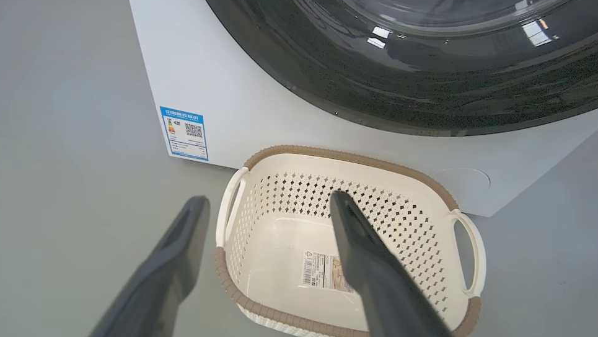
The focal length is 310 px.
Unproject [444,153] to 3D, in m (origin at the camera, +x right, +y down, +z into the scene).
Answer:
(0.199, -0.021, 0.433)

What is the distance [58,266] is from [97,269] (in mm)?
54

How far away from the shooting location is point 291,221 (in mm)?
497

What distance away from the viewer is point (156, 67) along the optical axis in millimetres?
372

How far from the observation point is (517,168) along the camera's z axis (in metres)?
0.439

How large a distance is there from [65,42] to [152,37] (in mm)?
550

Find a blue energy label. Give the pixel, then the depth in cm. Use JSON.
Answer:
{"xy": [184, 133], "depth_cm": 46.4}

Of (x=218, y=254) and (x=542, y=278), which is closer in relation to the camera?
(x=218, y=254)

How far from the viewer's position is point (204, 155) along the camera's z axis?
501mm

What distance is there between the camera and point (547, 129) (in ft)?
1.245

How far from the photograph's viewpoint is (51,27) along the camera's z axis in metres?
0.702

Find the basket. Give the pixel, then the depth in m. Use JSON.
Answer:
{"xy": [346, 159], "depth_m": 0.427}

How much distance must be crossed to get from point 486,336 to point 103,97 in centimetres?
78.3

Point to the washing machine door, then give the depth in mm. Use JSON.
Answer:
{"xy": [440, 67], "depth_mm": 299}

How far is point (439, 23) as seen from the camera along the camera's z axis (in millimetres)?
296

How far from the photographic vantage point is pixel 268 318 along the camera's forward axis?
28.4cm

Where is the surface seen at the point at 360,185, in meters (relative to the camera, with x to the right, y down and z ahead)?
(0.087, 0.024, 0.450)

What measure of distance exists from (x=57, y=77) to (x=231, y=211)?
1.873 ft

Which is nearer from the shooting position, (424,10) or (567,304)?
(424,10)

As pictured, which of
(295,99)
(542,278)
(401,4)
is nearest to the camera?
(401,4)
